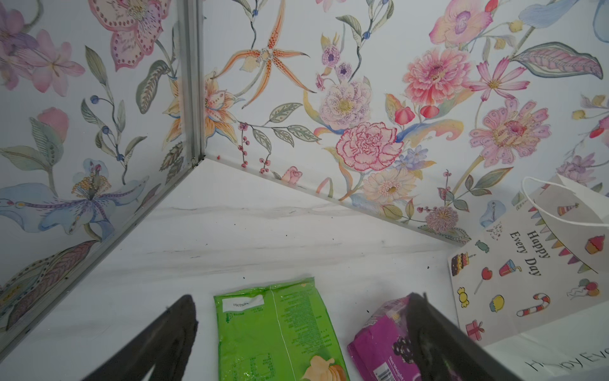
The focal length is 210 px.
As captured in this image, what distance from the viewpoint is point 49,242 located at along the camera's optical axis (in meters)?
0.310

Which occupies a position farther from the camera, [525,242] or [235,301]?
[525,242]

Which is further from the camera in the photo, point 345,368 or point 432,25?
point 432,25

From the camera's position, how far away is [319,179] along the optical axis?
0.609 m

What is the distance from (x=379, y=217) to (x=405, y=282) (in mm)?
195

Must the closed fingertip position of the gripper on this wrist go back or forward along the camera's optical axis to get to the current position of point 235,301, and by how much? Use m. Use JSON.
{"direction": "forward", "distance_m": 0.236}

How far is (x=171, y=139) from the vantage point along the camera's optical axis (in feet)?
1.662

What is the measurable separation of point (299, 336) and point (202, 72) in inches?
21.09

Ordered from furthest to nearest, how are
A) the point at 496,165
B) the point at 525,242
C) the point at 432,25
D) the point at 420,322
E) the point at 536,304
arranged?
the point at 496,165
the point at 432,25
the point at 525,242
the point at 536,304
the point at 420,322

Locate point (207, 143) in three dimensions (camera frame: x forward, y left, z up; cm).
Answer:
(60.1, 26.5, 11.1)

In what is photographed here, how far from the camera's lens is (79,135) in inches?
12.03

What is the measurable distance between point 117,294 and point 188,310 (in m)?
0.322

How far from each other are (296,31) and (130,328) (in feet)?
1.758

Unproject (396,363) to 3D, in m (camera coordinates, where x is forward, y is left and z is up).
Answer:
(0.289, -0.128, -0.224)

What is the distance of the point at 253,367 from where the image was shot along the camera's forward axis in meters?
0.275

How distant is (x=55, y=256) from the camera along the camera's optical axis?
12.73 inches

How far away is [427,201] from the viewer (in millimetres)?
595

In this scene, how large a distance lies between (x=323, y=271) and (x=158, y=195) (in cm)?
42.8

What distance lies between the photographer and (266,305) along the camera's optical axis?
338 millimetres

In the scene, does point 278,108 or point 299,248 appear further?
point 278,108

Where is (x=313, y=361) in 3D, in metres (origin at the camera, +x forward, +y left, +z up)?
(0.299, -0.017, -0.230)

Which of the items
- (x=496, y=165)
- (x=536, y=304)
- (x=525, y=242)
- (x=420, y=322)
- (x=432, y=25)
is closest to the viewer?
(x=420, y=322)

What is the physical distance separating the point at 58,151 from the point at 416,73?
60.9 centimetres

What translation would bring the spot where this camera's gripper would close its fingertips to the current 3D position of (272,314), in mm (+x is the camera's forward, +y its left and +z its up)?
(239, 45, -137)

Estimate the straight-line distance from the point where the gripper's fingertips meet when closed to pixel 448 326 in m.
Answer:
0.055

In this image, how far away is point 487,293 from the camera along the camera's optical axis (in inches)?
15.33

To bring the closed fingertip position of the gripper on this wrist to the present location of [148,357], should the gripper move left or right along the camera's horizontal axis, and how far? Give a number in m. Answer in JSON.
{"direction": "left", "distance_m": 0.048}
